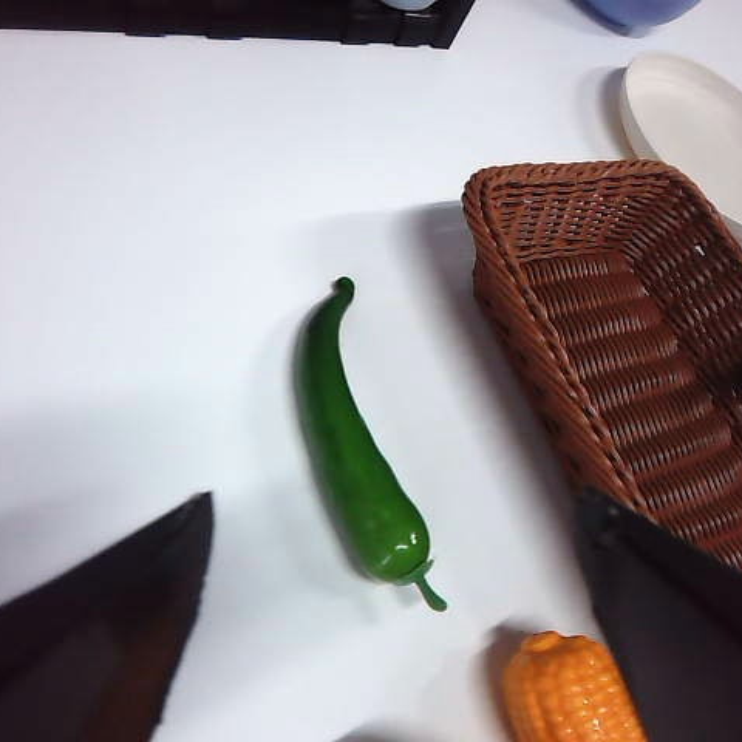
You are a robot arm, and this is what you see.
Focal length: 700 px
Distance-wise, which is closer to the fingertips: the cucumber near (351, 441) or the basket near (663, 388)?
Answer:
the cucumber
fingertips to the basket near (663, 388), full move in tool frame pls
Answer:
163 mm right, 88 mm down, 284 mm forward
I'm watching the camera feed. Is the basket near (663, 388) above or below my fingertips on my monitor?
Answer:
above
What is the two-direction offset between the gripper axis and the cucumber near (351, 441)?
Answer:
20 mm left, 64 mm down
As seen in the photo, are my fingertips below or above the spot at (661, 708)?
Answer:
above
